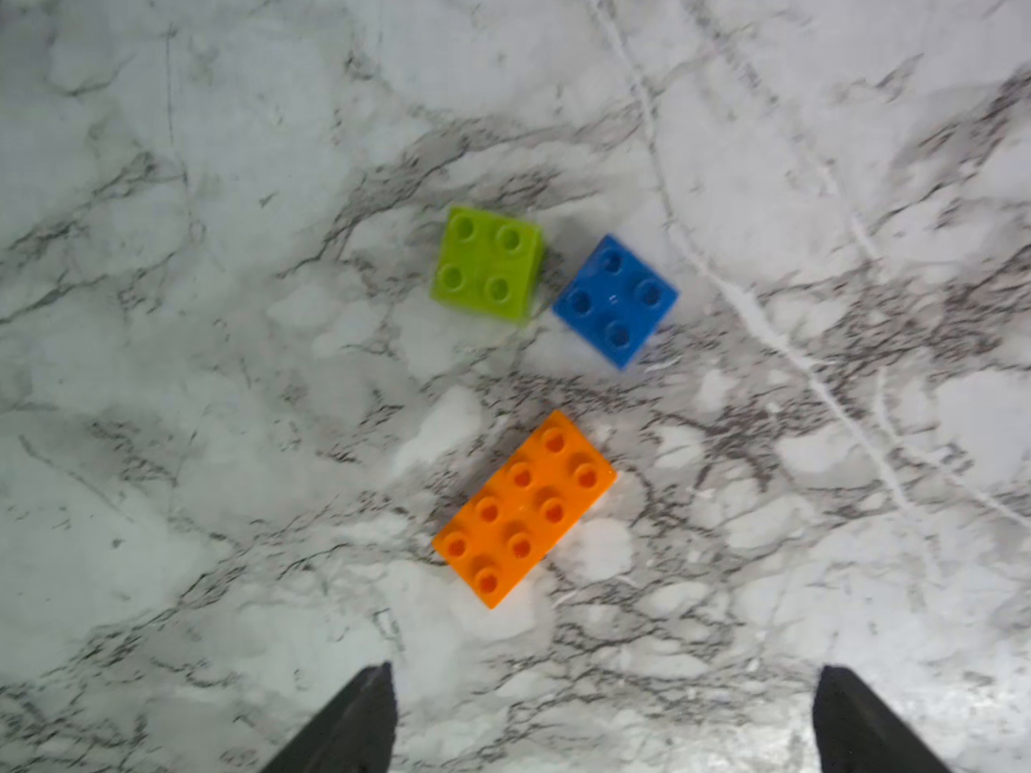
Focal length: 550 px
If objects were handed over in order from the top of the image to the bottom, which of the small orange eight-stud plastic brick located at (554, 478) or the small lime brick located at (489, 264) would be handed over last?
the small orange eight-stud plastic brick

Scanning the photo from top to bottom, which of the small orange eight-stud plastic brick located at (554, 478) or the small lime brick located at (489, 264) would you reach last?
the small orange eight-stud plastic brick

